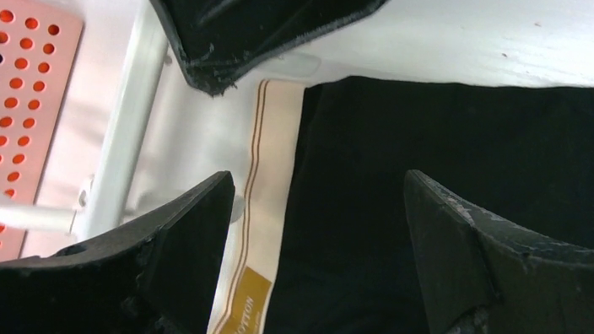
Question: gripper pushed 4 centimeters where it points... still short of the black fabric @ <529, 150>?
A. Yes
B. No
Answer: B. No

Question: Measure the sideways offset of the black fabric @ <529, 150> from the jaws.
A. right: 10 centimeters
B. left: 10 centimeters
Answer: A. right: 10 centimeters

